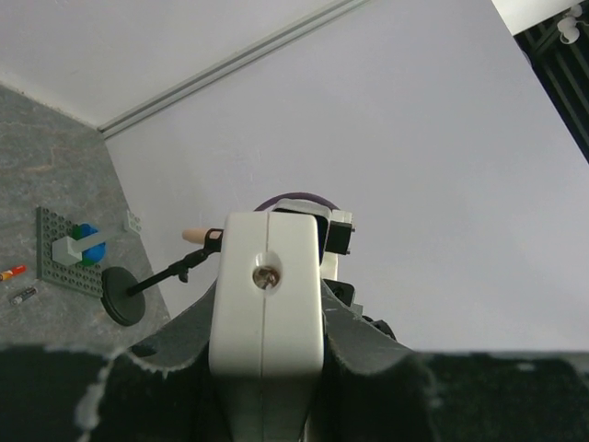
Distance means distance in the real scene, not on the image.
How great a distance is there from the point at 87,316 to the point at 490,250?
2.533ft

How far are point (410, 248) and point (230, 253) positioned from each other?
2.687 feet

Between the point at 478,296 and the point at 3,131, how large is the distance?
923 millimetres

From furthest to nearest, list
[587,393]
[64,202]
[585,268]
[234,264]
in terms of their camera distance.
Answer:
1. [585,268]
2. [64,202]
3. [234,264]
4. [587,393]

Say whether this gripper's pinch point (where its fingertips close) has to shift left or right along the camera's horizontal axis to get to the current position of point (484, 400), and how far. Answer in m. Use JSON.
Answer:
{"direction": "right", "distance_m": 0.025}

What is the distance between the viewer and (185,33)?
789 millimetres

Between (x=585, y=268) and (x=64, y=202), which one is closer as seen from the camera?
(x=64, y=202)

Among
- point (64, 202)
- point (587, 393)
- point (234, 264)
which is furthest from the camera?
point (64, 202)

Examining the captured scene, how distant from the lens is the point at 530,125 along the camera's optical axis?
0.843 metres

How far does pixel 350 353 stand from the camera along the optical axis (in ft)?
0.236

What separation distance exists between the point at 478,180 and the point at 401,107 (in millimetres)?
227

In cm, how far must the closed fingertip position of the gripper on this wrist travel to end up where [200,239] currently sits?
59.8

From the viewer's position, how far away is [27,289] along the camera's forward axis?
52.9 centimetres

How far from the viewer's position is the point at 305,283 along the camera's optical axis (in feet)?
0.249

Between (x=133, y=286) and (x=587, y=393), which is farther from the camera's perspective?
(x=133, y=286)

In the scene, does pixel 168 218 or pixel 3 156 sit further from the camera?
pixel 168 218

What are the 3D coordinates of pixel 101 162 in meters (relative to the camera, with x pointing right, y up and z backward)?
(-0.438, 0.133, -0.875)

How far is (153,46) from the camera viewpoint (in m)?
0.781

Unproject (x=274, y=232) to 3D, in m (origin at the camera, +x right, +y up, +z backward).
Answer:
(-0.004, -0.002, -0.083)

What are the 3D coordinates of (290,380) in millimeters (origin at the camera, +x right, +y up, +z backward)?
(-1, -29, -71)

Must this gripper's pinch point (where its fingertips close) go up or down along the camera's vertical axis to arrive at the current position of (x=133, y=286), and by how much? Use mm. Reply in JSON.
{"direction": "down", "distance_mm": 103}

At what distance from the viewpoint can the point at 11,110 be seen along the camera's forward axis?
2.141 feet

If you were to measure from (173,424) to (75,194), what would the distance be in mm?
793

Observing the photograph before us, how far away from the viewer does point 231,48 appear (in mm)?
903

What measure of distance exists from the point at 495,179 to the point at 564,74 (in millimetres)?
2085

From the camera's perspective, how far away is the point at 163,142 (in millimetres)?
955

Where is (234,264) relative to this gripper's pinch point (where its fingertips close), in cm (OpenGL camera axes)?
(-0.2, 1.1, 7.1)
